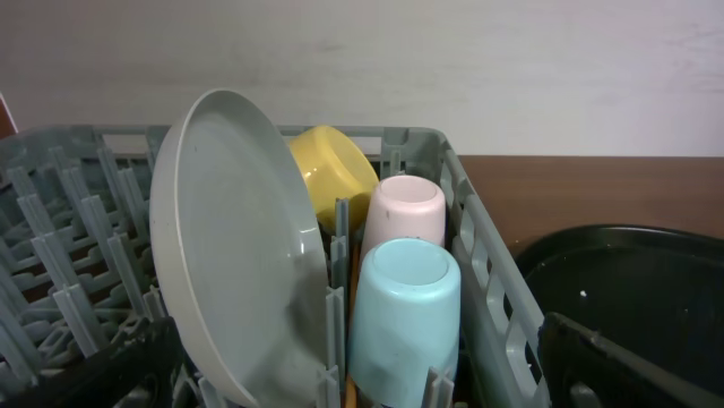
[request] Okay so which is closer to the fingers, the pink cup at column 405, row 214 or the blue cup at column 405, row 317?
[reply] The blue cup sits closer.
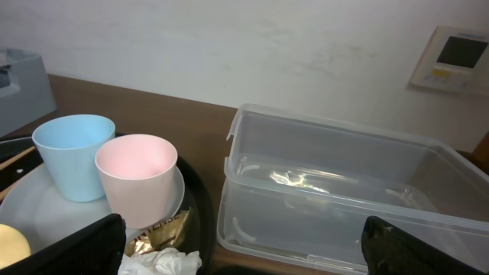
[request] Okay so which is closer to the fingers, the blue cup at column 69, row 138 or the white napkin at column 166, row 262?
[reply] The white napkin sits closer.
